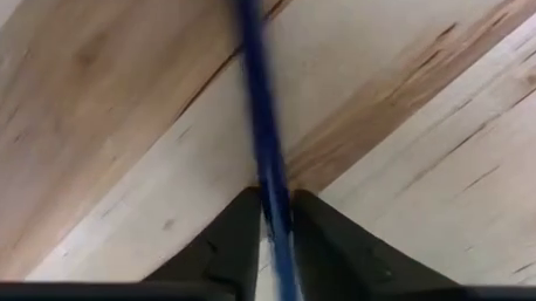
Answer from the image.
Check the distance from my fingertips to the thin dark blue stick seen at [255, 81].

3.9cm

